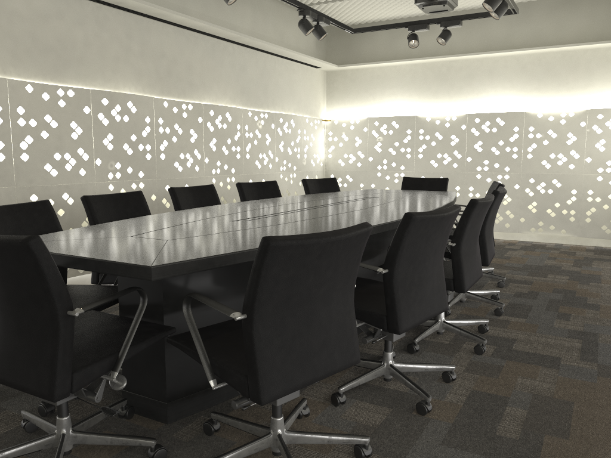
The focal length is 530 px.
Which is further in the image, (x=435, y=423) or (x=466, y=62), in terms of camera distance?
(x=466, y=62)

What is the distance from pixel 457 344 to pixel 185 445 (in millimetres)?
1499

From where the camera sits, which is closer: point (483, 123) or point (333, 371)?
point (333, 371)

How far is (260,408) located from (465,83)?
16.6ft

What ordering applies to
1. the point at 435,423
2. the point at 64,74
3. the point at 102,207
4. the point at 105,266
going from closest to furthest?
1. the point at 105,266
2. the point at 435,423
3. the point at 102,207
4. the point at 64,74

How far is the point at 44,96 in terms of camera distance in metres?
3.46

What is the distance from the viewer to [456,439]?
5.86 feet

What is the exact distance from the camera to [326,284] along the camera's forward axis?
148 centimetres

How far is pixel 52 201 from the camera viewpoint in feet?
11.7

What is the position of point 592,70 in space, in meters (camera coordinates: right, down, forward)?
(2.92, -1.61, 5.39)

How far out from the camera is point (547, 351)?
2.59 metres

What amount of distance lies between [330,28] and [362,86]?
863mm

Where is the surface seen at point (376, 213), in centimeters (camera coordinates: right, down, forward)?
(36, -8, 272)

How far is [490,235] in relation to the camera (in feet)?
10.4

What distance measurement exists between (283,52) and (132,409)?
4448mm

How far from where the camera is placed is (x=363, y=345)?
267cm

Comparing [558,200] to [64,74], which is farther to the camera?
[558,200]

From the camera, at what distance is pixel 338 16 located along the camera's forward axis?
5.95 metres

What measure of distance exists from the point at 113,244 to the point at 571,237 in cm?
523

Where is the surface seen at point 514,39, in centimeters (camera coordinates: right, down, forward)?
(226, -205, 571)

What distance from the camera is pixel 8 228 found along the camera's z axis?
212cm

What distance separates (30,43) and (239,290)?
2419 millimetres

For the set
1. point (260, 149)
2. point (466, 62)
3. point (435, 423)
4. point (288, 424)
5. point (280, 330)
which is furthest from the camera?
point (466, 62)
